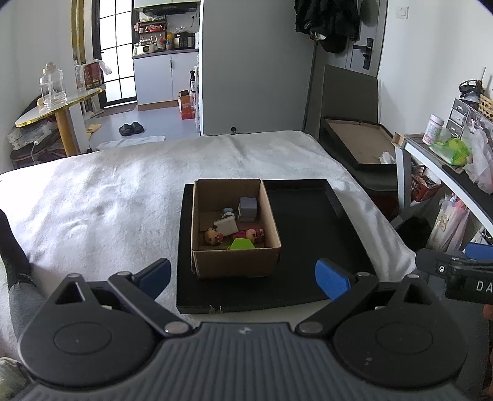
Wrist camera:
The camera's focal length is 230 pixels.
the grey-purple cube @ column 248, row 208 width across:
41 millimeters.
nearest pick (the white bedcover @ column 102, row 197, the black tray @ column 311, row 246):
The black tray.
far object the grey-purple cube @ column 248, row 208 vs the flat carton @ column 357, row 142:
The flat carton.
farthest of the open cardboard box @ column 234, row 262 and the white block @ column 226, row 226:
The white block.
